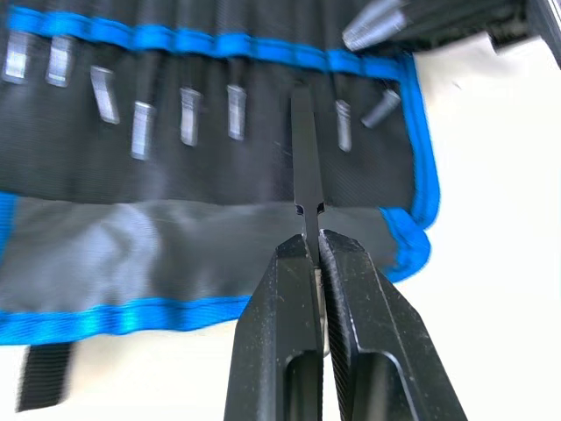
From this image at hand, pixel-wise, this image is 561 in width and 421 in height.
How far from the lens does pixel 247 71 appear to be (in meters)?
0.162

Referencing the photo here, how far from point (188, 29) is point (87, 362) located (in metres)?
0.143

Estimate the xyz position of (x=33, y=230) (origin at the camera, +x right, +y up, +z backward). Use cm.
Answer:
(-9.0, -0.7, -12.5)

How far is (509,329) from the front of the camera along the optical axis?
0.149m

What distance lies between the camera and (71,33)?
0.146m

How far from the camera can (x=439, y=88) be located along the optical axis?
0.185m

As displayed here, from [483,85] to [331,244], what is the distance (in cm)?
16.2

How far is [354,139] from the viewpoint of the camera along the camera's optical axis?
0.537 feet

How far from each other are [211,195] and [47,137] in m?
0.067

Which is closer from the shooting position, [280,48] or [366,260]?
[366,260]

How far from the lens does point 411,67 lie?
0.186 meters

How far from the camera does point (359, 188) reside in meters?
0.155

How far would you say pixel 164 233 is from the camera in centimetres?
12.6

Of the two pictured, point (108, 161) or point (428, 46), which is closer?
point (108, 161)

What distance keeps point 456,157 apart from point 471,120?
0.088 feet

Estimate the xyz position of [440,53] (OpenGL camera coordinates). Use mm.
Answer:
(88, 86, -189)

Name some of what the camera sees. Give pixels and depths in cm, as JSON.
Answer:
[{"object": "tweezer", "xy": [306, 150], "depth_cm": 13.4}]

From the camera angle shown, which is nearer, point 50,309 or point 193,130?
point 50,309
